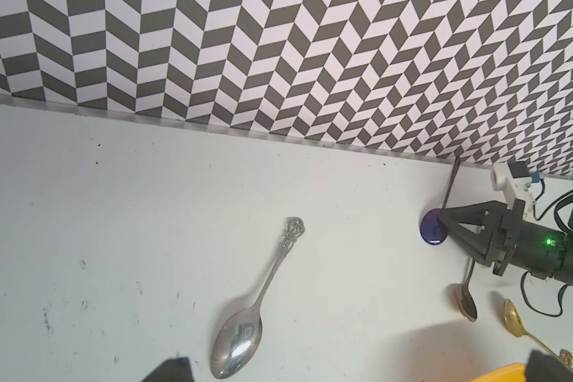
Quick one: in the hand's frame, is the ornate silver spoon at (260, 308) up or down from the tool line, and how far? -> 180 millimetres down
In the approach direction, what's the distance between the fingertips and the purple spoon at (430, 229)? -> ~348 millimetres
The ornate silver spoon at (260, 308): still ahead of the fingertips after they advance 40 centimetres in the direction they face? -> no
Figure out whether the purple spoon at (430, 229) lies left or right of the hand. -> right
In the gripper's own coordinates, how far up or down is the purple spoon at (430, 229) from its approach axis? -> 217 millimetres down
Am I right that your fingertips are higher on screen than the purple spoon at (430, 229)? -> no
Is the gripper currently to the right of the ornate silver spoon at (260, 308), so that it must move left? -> yes
